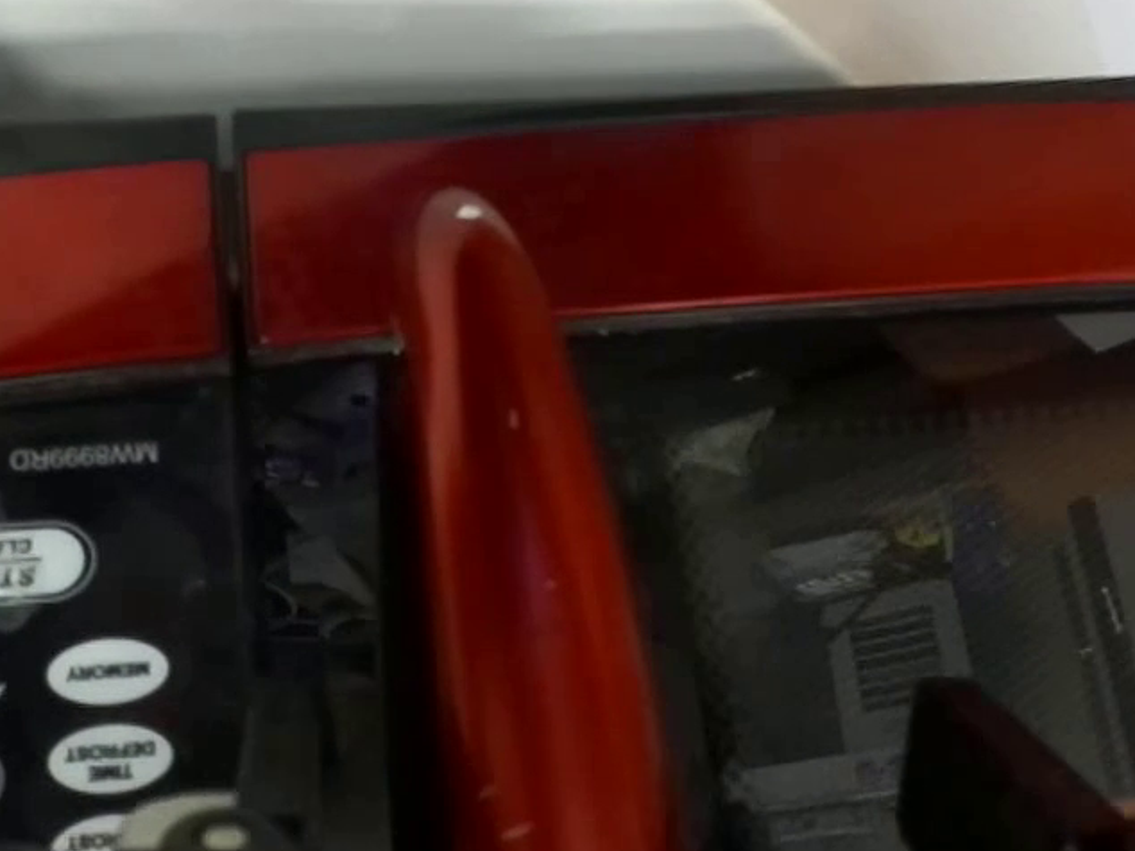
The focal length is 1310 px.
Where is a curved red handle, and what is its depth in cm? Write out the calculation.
Position in the image: (566, 821)
Edges: (430, 627), (632, 596)
Span in the image = √((632 - 430)² + (627 - 596)²) = 204 px
Real span ≈ 2.6 cm
Depth = focal length × real span / span in the image = 1310 × 2.6 / 204 = 16.7 cm
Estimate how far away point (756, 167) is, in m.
0.210
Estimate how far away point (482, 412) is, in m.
0.178
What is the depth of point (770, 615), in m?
0.206
